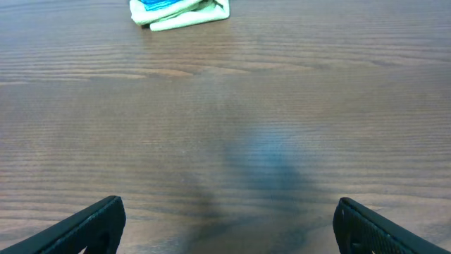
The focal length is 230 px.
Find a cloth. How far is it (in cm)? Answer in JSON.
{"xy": [170, 14], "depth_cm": 35.8}
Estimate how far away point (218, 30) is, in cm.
36.2
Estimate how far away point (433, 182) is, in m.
0.207
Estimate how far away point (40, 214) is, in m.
0.203
